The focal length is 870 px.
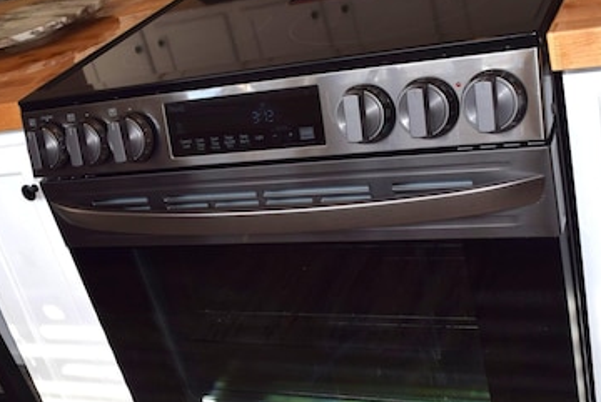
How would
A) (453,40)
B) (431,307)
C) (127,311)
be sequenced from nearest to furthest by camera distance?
1. (453,40)
2. (431,307)
3. (127,311)

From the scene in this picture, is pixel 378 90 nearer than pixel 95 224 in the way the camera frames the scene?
Yes

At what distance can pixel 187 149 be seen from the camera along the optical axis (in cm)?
128

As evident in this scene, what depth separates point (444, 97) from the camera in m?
1.11

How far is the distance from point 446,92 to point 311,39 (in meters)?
0.25

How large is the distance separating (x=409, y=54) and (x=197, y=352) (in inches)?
27.5

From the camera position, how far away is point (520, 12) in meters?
1.15

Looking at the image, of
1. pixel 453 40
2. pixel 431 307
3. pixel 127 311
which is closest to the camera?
pixel 453 40

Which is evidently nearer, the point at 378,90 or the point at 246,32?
the point at 378,90

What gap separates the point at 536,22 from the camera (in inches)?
43.2

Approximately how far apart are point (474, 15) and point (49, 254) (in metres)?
0.93

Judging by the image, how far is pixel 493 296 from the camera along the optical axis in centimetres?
123

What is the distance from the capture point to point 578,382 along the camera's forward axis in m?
1.27

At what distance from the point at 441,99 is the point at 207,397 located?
77cm

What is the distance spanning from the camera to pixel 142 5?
6.32 feet

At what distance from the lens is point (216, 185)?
4.23 ft

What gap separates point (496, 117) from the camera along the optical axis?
109 centimetres

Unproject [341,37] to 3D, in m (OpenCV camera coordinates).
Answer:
(0.06, -0.23, 1.24)

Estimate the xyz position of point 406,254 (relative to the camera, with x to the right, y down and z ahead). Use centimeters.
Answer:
(15, 8, 125)

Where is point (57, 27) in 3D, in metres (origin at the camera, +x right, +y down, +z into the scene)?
(-0.49, -0.35, 1.75)

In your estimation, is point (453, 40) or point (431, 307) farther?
point (431, 307)

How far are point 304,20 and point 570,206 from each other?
19.2 inches

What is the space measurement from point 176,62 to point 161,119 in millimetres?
117
